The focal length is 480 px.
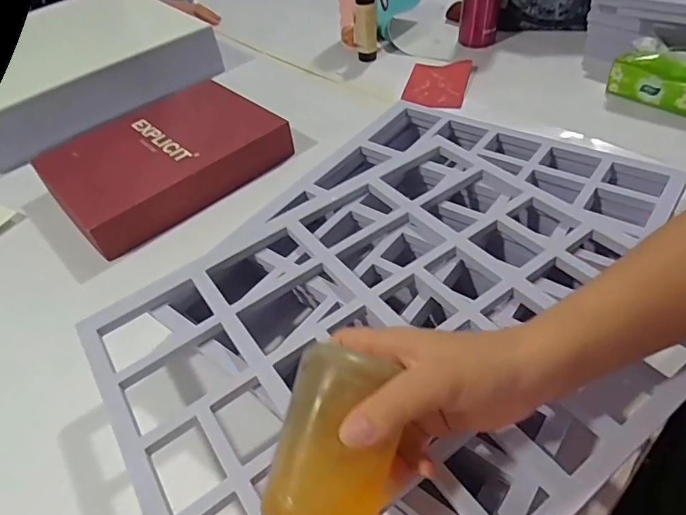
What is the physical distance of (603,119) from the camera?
0.657m

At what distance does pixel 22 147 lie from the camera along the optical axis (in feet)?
2.436

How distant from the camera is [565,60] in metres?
0.792

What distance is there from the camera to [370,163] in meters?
0.586

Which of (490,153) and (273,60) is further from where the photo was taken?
(273,60)

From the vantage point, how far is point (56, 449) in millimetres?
428

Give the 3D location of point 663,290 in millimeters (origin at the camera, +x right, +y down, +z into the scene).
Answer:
(186, 19, 277)

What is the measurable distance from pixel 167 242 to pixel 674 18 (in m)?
0.714

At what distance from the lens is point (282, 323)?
49.3cm

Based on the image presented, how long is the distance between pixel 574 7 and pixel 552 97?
0.827 feet

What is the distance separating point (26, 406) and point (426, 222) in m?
0.428

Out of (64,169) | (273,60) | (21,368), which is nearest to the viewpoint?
(21,368)

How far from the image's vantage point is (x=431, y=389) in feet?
0.758

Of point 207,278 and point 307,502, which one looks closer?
point 307,502

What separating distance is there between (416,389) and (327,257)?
0.729 feet

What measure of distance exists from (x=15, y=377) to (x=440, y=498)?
440 millimetres

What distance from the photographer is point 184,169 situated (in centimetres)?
61.9

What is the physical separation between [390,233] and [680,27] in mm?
503

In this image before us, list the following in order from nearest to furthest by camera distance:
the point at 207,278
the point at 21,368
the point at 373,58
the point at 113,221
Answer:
the point at 207,278
the point at 21,368
the point at 113,221
the point at 373,58

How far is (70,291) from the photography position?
0.562 meters

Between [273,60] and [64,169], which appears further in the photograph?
[273,60]

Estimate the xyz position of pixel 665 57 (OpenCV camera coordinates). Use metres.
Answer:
(0.434, -0.269, 0.640)

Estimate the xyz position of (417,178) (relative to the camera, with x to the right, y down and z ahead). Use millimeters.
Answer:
(87, -92, 557)
